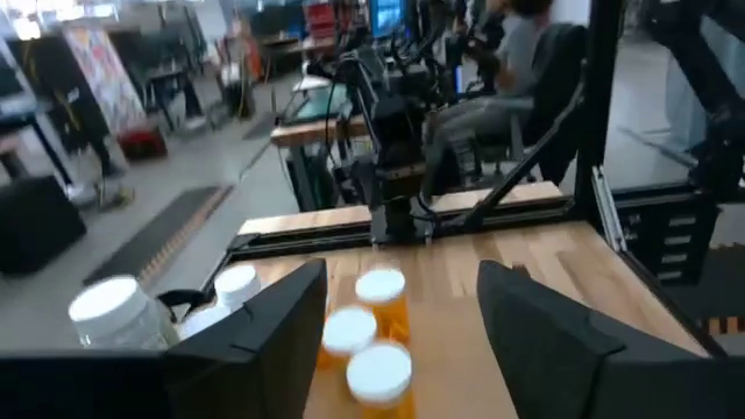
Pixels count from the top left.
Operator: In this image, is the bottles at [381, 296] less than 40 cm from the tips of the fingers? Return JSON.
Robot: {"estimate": true}
